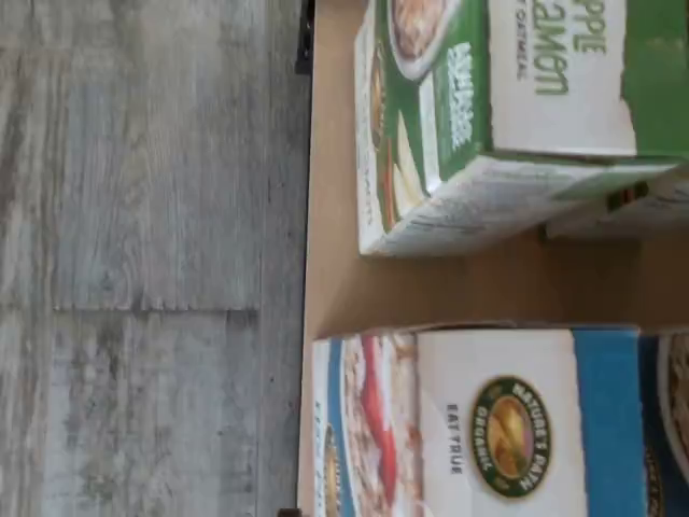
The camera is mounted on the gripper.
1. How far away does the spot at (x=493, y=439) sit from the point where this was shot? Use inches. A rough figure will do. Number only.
6
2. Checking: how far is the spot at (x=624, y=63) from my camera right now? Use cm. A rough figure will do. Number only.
18
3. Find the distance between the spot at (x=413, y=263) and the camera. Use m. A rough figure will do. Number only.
0.37
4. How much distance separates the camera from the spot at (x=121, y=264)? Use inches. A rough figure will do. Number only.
17
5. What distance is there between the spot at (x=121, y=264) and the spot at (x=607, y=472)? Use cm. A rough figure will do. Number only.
35
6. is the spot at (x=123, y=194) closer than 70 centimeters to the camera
Yes.
